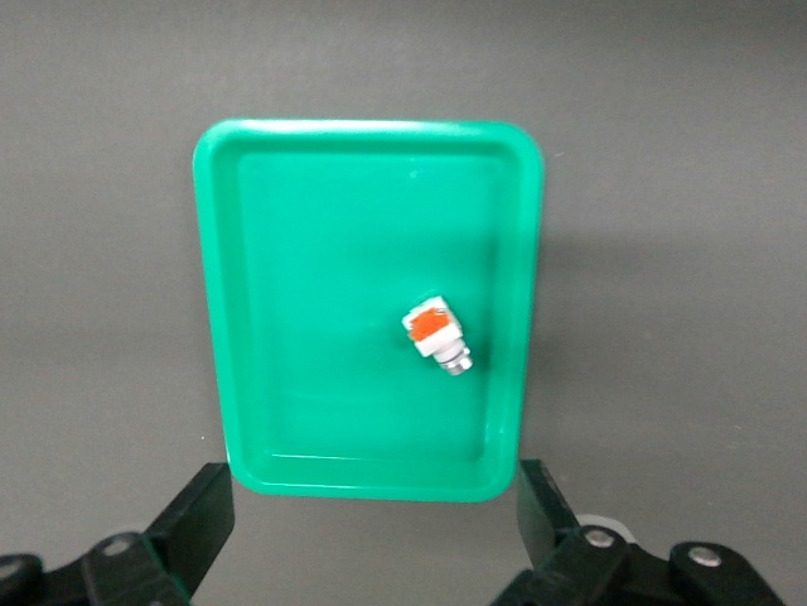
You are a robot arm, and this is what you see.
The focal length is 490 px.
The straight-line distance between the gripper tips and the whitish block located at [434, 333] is 24.1 cm.
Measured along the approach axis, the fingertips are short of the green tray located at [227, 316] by 24.6 cm.
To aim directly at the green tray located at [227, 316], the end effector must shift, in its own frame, up.
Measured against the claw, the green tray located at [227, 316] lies left.
